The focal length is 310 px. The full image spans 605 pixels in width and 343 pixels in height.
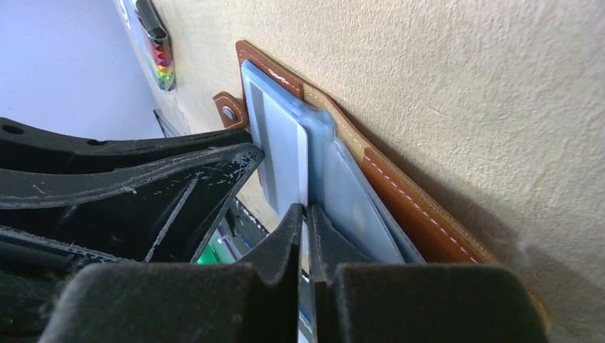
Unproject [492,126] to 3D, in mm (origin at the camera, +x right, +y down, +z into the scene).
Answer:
(40, -11, 67)

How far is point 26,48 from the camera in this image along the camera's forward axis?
49.6 cm

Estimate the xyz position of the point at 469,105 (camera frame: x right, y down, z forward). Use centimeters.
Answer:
(3.6, -1.6, 6.9)

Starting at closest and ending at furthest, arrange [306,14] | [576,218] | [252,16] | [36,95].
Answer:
[576,218] < [306,14] < [252,16] < [36,95]

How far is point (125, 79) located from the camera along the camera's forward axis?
1.932ft

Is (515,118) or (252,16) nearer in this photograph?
(515,118)

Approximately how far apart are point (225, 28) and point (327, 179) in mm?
102

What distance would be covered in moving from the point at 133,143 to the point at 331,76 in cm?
11.9

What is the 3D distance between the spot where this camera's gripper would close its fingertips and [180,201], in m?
0.063

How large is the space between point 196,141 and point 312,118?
8.6cm

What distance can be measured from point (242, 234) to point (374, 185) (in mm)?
292

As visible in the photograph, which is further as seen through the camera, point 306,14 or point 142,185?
point 142,185

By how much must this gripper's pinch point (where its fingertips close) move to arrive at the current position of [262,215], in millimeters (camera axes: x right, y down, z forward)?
(-39, 19, 126)

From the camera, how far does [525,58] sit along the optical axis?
56 mm

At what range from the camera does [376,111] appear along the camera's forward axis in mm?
95

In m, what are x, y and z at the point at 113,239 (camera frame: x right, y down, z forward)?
(-0.094, 0.030, 0.148)

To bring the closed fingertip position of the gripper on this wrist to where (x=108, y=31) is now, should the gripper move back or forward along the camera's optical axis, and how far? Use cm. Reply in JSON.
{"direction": "forward", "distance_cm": 39.4}

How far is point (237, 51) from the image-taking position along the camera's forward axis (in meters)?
0.153

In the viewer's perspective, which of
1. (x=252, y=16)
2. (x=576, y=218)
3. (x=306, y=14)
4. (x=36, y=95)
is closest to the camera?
(x=576, y=218)

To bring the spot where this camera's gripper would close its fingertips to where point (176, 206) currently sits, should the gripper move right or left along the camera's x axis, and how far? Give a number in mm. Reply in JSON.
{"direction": "left", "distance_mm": 65}

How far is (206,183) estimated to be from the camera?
160mm

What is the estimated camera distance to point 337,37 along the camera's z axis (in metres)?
0.095

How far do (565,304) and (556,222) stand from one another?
0.022 m

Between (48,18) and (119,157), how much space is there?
530 mm

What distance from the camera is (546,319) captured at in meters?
0.072

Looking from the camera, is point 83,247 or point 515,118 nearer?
point 515,118

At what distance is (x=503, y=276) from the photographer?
3.3cm
